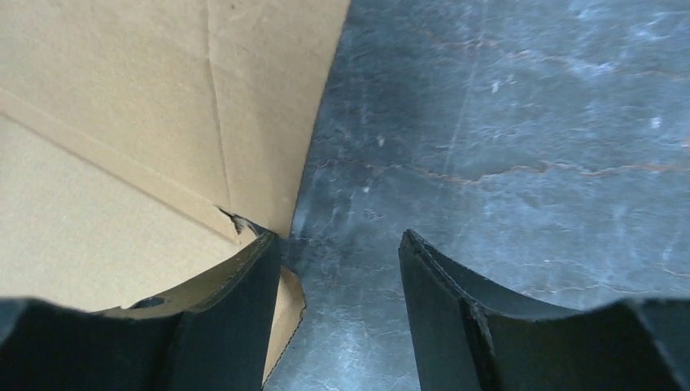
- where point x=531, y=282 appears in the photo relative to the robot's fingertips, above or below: Below.
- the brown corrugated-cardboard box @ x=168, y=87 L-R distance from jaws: 84 mm left.
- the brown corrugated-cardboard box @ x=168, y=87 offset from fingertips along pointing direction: 69 mm.
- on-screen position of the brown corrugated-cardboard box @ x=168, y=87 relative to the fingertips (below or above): Above.
